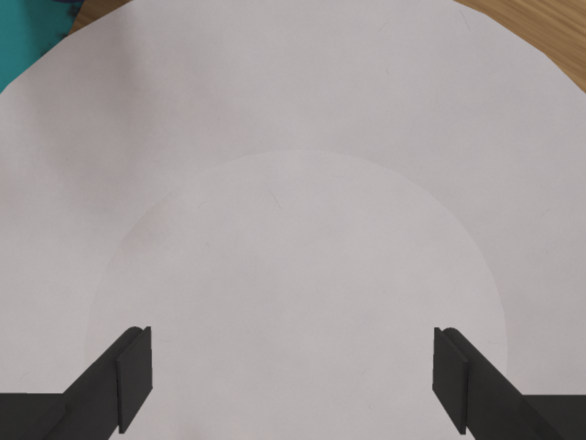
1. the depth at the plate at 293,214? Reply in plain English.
The range from the camera to the plate at 293,214 is 0.188 m.
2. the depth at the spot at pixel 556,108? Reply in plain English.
The scene depth at the spot at pixel 556,108 is 0.177 m.
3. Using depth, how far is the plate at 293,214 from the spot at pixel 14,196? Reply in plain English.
Measured point to point, the plate at 293,214 and the spot at pixel 14,196 are 0.093 m apart.
